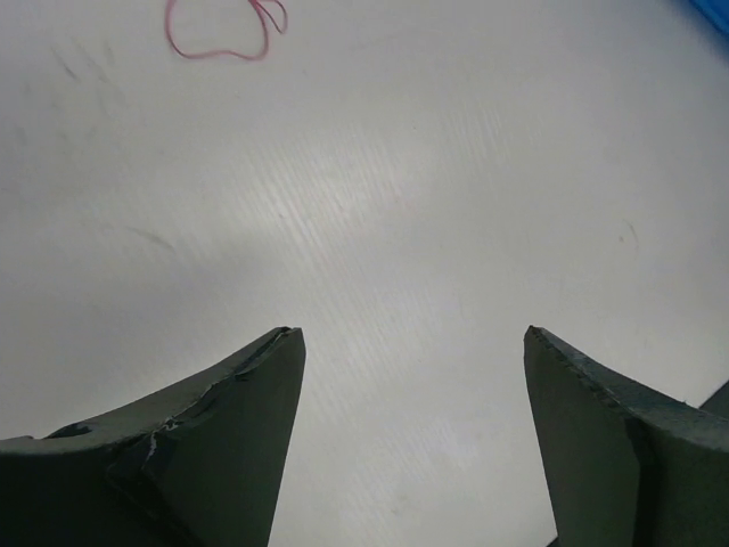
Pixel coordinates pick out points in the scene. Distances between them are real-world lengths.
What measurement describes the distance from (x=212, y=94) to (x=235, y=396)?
229mm

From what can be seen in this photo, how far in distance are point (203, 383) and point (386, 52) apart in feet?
0.90

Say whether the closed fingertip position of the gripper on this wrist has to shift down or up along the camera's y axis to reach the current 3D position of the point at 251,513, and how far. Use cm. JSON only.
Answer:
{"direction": "down", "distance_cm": 3.1}

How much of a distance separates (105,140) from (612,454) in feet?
0.90

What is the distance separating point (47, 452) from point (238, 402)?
1.72 inches

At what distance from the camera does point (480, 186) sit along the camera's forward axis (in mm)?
354

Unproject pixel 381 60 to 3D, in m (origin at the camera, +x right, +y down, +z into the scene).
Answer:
(0.011, -0.136, 0.315)

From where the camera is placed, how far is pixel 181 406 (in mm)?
87

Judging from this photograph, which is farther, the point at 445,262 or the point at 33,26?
the point at 445,262

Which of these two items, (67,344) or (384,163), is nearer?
(67,344)

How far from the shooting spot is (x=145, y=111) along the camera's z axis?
0.27m

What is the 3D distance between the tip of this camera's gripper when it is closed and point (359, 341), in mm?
190

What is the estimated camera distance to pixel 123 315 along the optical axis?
0.920 feet

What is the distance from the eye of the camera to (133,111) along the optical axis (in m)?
0.27

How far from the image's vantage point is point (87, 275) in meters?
0.27

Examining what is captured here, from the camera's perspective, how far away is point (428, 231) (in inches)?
13.53

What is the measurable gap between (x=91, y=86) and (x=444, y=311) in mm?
250

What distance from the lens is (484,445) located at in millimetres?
391

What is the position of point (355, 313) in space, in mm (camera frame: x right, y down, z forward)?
(-5, 27, 332)

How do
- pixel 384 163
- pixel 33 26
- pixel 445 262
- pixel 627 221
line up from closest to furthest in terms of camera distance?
pixel 33 26 < pixel 384 163 < pixel 445 262 < pixel 627 221

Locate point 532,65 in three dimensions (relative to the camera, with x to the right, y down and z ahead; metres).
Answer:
(0.127, -0.157, 0.359)

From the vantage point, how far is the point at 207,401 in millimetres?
90

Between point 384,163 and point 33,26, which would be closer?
point 33,26

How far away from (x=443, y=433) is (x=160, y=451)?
1.088 feet

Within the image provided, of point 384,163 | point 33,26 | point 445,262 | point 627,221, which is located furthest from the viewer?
point 627,221

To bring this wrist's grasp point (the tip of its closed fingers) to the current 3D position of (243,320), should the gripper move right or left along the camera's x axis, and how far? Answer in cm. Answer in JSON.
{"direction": "left", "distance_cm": 8.6}

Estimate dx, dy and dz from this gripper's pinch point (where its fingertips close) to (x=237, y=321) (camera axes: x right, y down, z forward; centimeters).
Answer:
(-9.0, 0.9, 15.5)
